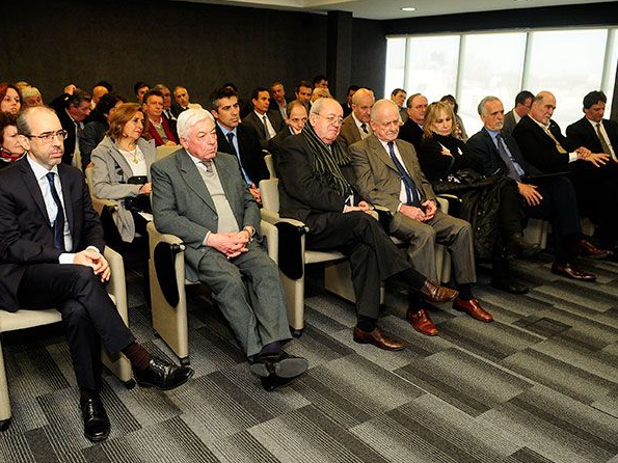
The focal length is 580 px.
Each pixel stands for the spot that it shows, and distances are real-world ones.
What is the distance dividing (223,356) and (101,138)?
316 centimetres

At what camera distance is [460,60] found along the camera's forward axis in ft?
38.0

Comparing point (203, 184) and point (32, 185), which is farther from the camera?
point (203, 184)

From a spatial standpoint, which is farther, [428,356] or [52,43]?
[52,43]

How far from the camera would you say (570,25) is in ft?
30.8

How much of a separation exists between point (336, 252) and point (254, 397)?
3.84 feet

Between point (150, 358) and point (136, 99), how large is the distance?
8082 millimetres

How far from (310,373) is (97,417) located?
1139 millimetres

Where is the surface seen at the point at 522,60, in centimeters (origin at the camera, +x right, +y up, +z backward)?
(384, 307, -1045)

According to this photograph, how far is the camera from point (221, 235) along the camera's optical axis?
3.21m

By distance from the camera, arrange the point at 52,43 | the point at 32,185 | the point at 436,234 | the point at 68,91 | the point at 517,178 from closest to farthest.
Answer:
the point at 32,185 → the point at 436,234 → the point at 517,178 → the point at 68,91 → the point at 52,43

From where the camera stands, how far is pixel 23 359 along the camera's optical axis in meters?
3.26

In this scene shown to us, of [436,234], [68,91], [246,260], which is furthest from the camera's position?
[68,91]

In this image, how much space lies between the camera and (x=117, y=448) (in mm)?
2494

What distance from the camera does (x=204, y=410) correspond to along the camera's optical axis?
2.80 m

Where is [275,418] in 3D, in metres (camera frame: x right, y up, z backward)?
(-0.16, -0.89, -2.75)

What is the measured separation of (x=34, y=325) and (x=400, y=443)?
1737 millimetres

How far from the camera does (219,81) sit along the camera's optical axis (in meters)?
11.1

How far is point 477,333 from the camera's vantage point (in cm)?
374

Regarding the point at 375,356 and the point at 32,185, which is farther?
the point at 375,356

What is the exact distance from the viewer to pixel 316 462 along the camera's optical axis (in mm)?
2442

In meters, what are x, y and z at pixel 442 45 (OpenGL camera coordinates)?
(2.74, 3.82, -11.89)

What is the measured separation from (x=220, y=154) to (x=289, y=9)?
8235 millimetres
